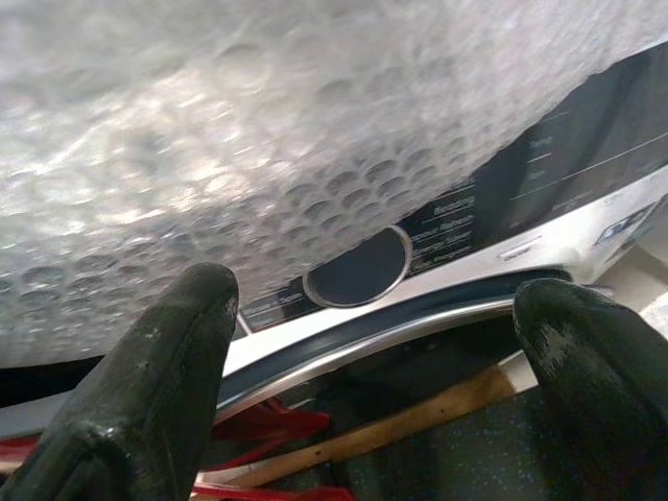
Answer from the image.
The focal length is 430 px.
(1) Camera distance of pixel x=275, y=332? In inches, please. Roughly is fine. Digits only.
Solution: 10
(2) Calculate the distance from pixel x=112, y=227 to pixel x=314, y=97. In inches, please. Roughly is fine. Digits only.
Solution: 2
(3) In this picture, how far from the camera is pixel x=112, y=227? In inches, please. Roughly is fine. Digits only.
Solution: 4
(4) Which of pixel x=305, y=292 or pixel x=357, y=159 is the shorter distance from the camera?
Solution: pixel x=357, y=159
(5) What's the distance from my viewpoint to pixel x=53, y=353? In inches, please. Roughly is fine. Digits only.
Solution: 6
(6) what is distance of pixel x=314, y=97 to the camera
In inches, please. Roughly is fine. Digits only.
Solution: 3
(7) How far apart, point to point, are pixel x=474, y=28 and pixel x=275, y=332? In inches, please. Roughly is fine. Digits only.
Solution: 8
